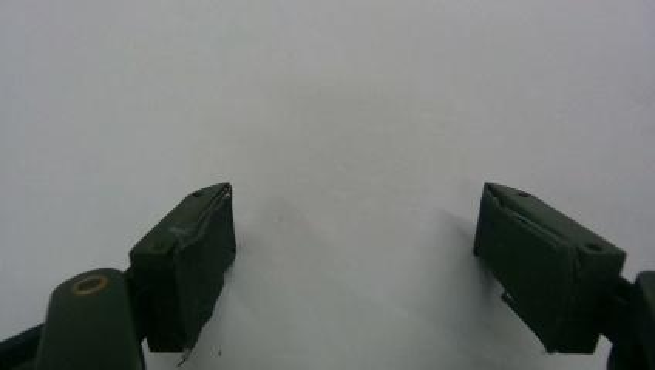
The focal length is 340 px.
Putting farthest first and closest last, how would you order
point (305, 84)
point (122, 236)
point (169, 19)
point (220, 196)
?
point (169, 19), point (305, 84), point (122, 236), point (220, 196)

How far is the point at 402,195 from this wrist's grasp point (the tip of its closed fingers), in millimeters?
18

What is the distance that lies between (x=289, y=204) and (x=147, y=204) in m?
0.05

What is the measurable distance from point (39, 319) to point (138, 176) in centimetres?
5.0

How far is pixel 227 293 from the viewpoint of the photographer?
0.10m

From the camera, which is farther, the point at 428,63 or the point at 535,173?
the point at 428,63

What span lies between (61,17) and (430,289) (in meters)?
0.21

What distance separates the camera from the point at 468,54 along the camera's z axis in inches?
5.91

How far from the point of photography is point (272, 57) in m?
0.15

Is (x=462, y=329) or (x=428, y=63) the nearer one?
(x=462, y=329)

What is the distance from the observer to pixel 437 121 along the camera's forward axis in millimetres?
131

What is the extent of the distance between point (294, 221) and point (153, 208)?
48 millimetres

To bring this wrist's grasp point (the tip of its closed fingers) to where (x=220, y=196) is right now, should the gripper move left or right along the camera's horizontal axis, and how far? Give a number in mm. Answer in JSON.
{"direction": "left", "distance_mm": 35}

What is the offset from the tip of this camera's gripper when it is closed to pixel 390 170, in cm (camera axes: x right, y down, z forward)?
(1.4, -1.2, 0.8)

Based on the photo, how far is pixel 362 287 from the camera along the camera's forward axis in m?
0.10

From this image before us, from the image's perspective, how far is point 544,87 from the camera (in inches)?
5.54

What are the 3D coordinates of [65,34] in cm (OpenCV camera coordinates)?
(-12.3, -7.1, 15.6)

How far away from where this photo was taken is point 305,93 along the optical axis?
5.42 inches

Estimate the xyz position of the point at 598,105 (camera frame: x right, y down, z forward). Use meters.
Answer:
(0.111, -0.032, 0.136)

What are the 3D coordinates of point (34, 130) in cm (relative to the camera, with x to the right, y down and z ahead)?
(-11.3, -2.1, 12.9)

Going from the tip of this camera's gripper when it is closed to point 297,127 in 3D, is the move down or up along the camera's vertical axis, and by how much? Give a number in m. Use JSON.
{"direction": "up", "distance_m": 0.029}

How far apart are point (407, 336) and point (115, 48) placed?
0.556 ft

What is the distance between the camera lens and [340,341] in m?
0.09

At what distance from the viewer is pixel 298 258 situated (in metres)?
0.10

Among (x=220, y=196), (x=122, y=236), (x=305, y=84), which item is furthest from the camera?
(x=305, y=84)

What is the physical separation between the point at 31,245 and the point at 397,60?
0.15 m

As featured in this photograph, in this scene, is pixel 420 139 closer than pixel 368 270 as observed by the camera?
No
